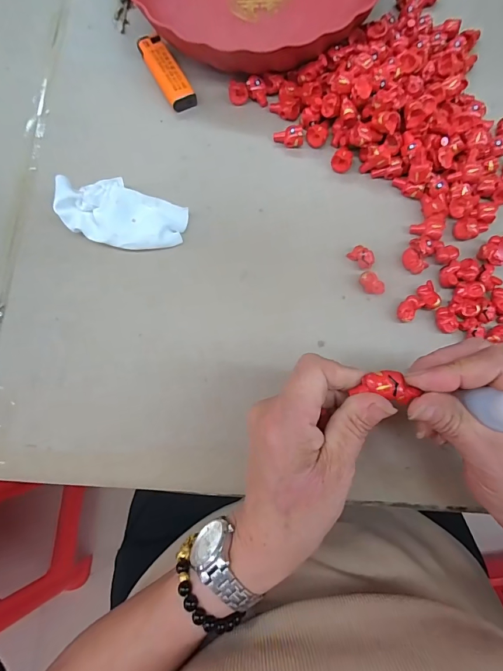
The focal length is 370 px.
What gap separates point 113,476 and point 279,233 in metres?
0.23

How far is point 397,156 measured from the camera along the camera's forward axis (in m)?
0.30

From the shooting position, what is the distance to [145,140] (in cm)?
32.3

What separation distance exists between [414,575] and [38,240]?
0.40 metres

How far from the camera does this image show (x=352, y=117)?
298 millimetres

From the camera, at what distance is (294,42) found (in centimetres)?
35.4

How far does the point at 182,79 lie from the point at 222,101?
38mm

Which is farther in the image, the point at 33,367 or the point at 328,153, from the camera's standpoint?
the point at 328,153

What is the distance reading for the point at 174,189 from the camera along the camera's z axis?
0.31 metres

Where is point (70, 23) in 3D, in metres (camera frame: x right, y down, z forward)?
(-0.174, -0.300, 0.350)

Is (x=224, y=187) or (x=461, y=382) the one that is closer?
(x=461, y=382)

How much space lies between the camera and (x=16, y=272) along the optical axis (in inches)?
11.81

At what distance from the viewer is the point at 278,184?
0.31 metres

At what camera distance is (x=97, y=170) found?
31.2cm

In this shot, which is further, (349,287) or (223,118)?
(223,118)

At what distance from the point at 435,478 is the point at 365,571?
0.09 meters

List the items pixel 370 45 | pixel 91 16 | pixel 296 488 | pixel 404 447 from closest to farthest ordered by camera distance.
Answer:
pixel 296 488 < pixel 404 447 < pixel 370 45 < pixel 91 16

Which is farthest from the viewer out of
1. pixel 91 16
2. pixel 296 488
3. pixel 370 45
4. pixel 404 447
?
pixel 91 16

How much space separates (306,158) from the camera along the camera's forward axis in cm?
31.9

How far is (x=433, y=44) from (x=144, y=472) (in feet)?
1.47

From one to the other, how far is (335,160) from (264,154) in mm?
62

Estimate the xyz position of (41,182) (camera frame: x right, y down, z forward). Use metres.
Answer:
(-0.181, -0.131, 0.314)

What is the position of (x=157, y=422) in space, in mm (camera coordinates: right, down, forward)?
(-72, 66, 280)
